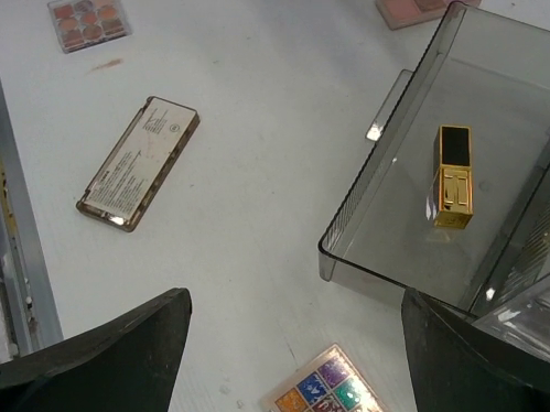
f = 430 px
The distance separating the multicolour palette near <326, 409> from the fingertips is 18.6 cm.
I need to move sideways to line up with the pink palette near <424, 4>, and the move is 12.4 cm to the right.
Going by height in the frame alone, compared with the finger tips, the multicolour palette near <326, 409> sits lower.
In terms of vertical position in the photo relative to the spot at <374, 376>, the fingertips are further up.
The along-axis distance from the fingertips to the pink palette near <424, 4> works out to 41.8 cm.
